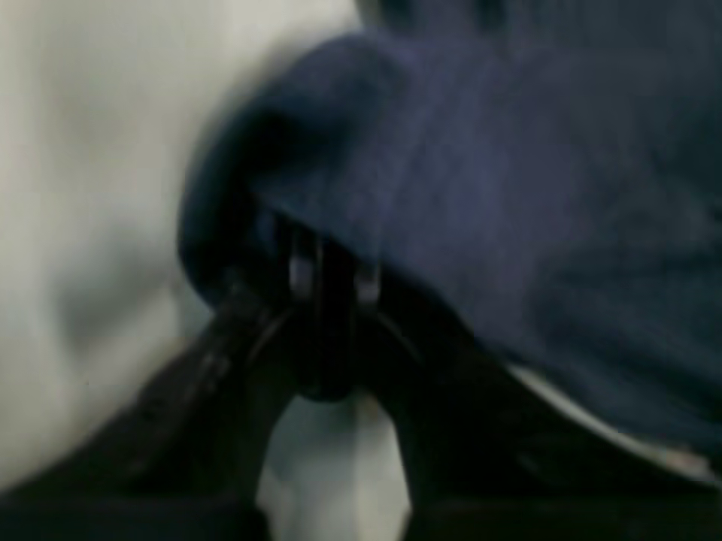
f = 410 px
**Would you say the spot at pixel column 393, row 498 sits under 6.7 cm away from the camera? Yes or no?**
no

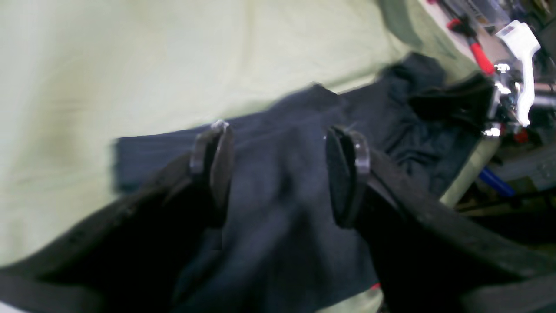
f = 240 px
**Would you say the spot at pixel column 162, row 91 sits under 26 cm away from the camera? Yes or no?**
yes

